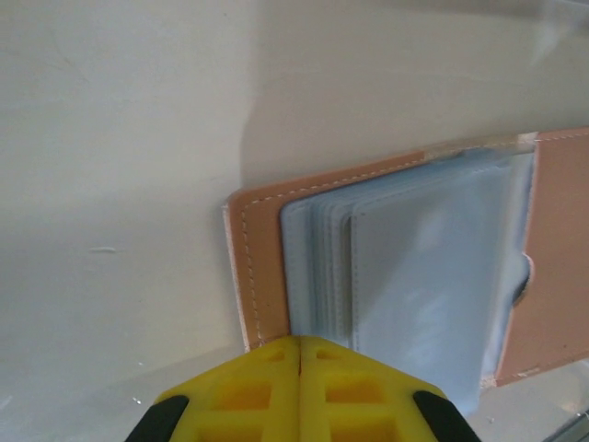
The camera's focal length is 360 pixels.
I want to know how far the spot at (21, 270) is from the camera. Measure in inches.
2.7 inches.

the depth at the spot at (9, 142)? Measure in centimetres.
6.1 centimetres.

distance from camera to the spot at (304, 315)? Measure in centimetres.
9.1 centimetres.

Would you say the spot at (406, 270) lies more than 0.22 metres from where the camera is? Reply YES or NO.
NO.

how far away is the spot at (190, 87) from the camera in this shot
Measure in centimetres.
7.1 centimetres.

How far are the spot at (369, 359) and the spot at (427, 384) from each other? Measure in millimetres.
13 millimetres.

